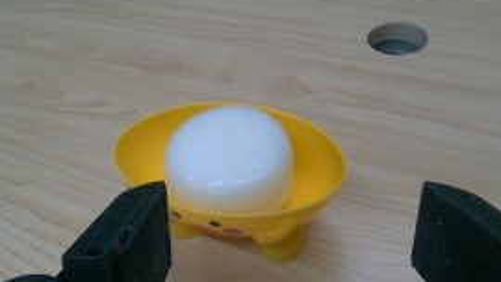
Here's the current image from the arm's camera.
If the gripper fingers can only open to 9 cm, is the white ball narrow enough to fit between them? yes
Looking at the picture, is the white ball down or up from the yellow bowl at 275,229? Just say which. up
